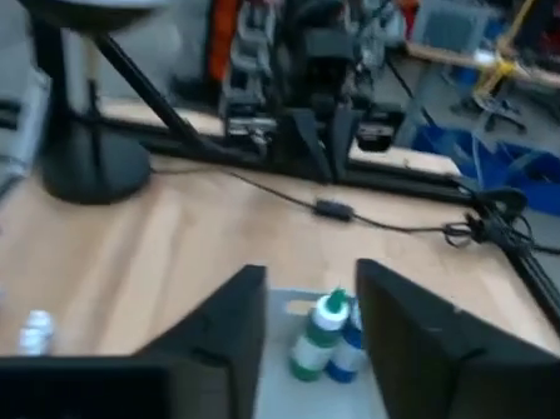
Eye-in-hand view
### Check whether the green-tipped food colouring bottle measures more than 6 cm from side to side.
No

### What distance is there between the green-tipped food colouring bottle at 313,348 and the green cap at 336,300? Measure in centimeters. Digits only.
5.2

### Please report the distance between the lens and the green-tipped food colouring bottle. Measure in centimeters. Digits only.
35.6

### what depth is the green cap at
Measure in centimeters. Digits only.
33.7

